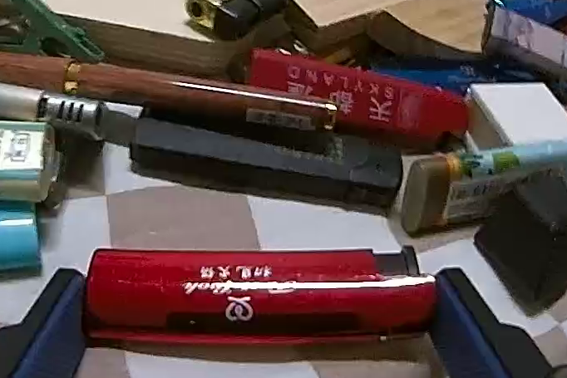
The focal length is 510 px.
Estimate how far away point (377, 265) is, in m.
0.114
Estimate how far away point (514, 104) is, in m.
0.165
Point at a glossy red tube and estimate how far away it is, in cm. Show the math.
Pixel: (183, 297)
Endpoints: (259, 251), (259, 343)
Size in pixels = 343 − 251 = 92 px
True size ≈ 2.1 cm
Distance from the camera = focal length × true size / size in pixels = 510 × 2.1 / 92 = 11.6 cm
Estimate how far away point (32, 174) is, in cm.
11.8
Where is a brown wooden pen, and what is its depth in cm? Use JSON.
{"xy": [187, 95], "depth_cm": 14.5}
